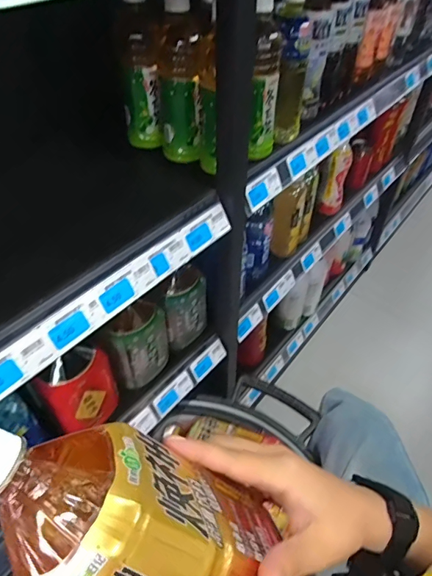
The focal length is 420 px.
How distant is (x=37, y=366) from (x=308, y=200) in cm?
64.9

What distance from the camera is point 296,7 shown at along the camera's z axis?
0.579 metres

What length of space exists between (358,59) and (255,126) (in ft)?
1.258

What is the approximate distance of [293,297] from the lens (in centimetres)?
118.9

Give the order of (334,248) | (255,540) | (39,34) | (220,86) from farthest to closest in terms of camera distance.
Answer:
(334,248), (39,34), (220,86), (255,540)

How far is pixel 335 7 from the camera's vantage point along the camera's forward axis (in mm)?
663

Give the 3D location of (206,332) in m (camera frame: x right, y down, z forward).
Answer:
(-0.016, 0.082, 0.784)

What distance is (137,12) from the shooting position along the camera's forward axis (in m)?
0.557

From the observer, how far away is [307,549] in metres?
0.253

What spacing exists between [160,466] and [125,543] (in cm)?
5.2

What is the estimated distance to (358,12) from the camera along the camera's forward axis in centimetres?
71.2

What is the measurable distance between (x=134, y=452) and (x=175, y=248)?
1.081 feet

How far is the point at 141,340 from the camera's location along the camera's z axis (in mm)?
632

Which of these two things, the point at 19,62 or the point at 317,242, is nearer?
the point at 19,62

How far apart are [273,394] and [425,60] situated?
0.878m

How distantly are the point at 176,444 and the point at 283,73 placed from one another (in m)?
0.577

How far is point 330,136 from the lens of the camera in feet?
2.480

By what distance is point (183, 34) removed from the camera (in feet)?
1.814

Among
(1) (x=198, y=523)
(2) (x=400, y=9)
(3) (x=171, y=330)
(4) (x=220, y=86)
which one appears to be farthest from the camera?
(2) (x=400, y=9)

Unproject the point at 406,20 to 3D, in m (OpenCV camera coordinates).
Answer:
(0.416, -0.584, 0.914)

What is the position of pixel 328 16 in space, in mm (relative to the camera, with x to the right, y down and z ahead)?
(170, -409, 637)

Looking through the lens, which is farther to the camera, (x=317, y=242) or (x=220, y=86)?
(x=317, y=242)

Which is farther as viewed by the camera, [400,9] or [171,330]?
[400,9]
